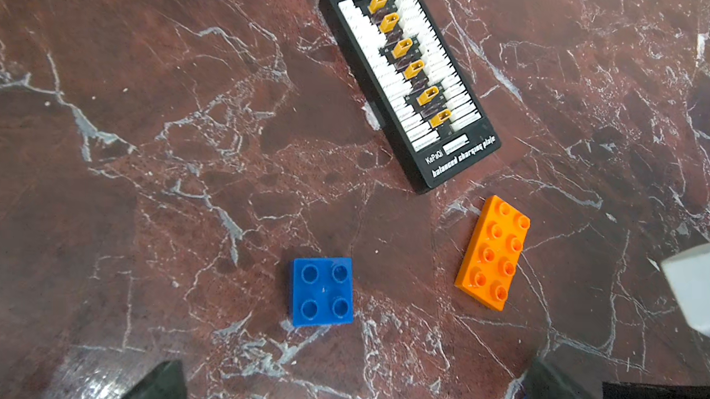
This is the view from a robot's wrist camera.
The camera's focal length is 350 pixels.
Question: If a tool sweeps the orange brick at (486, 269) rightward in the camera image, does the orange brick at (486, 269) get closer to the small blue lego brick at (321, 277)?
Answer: no

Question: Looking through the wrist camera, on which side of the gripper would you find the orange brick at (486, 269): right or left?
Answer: right

